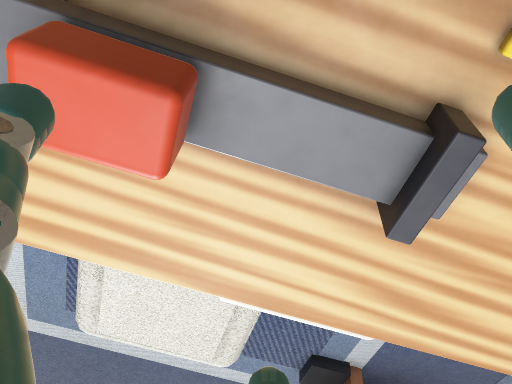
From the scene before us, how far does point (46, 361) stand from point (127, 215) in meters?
2.075

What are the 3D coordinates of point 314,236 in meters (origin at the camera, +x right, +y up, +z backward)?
(0.051, -0.039, -0.347)

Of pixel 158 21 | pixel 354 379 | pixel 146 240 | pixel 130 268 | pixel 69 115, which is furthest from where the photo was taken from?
pixel 354 379

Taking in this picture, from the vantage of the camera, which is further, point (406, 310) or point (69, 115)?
point (406, 310)

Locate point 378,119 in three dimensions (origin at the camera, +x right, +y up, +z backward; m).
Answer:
(0.078, 0.046, -0.253)

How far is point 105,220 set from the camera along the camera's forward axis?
357 mm

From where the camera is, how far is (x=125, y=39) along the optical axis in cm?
23.7

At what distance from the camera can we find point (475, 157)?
0.241 meters

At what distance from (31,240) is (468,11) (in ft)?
1.316

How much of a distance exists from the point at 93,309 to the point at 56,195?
94.1 centimetres

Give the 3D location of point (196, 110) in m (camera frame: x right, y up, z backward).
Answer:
(-0.039, 0.053, -0.260)

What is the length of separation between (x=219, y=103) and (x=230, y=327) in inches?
39.88

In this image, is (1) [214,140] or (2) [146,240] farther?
(2) [146,240]

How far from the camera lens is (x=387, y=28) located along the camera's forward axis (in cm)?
24.4

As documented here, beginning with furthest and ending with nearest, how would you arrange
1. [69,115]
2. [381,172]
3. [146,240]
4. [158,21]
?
1. [146,240]
2. [381,172]
3. [158,21]
4. [69,115]

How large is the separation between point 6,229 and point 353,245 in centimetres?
30.9

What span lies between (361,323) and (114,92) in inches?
13.12

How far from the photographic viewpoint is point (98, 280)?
1.089 metres

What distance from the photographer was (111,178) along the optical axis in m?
0.329

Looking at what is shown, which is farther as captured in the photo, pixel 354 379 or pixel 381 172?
pixel 354 379

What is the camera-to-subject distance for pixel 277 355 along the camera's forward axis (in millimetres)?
1774

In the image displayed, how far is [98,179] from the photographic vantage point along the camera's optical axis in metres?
0.331

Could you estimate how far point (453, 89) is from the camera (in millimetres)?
263
